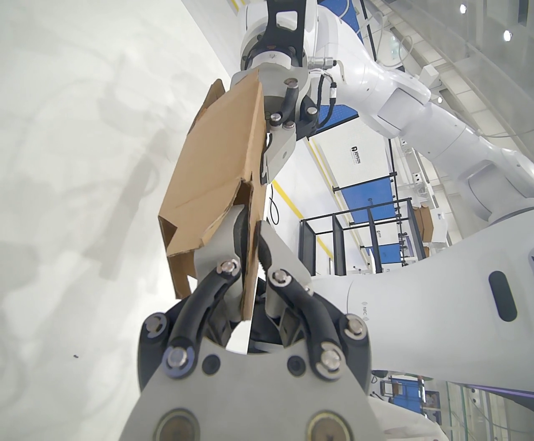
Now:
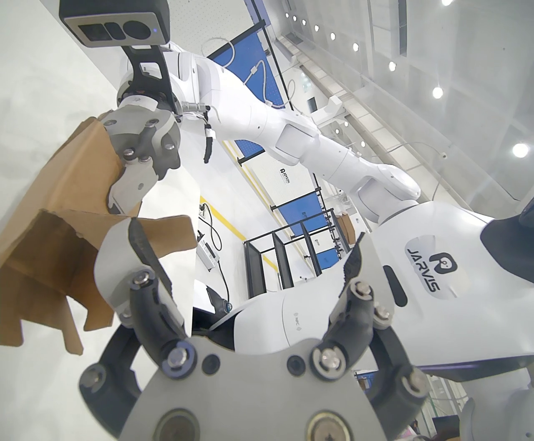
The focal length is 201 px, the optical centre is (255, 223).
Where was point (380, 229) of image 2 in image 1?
[494, 227]
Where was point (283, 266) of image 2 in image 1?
[338, 252]
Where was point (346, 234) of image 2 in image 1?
[421, 229]
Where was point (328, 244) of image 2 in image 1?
[390, 238]
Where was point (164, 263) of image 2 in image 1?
hidden
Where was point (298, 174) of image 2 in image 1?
[373, 155]
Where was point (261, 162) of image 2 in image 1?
[331, 136]
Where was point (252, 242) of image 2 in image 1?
[308, 221]
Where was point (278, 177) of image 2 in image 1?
[347, 155]
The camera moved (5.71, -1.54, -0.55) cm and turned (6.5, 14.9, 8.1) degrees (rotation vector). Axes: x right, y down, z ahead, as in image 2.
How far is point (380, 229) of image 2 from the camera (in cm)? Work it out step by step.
Same point in image 1: (494, 227)
Lens distortion: too large to triangulate
Depth ≈ 39.5 cm
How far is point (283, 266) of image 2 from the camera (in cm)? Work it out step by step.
Same point in image 1: (338, 252)
Lens distortion: small
With the camera's turn undone = (338, 252) rotated by (-6.5, -14.9, -8.1) degrees = (287, 265)
Disparity in x = 287 - 283 = 4 px, too small to triangulate
Depth ≈ 207.6 cm
